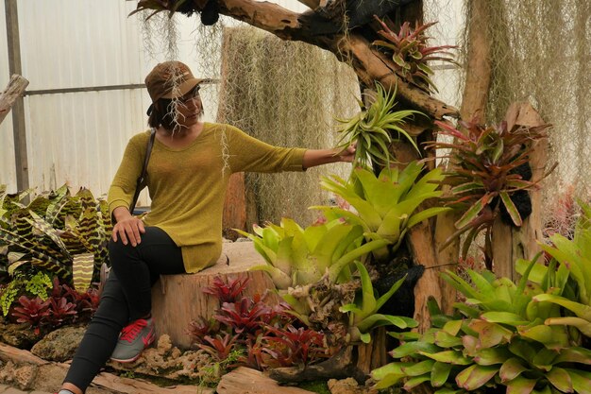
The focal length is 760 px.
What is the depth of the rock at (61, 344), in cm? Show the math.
Endpoints: (30, 351), (86, 327)
Actual size ≈ 27.0 cm
Size in pixels = √((86 - 30)² + (351 - 327)²) = 61 px
Distance = focal length · actual size / size in pixels = 760 · 27.0 / 61 = 336.4 cm
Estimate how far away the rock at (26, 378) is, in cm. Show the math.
Endpoints: (26, 365), (26, 389)
Actual size ≈ 11.0 cm
Size in pixels = 389 - 365 = 24 px
Distance = focal length · actual size / size in pixels = 760 · 11.0 / 24 = 348.3 cm
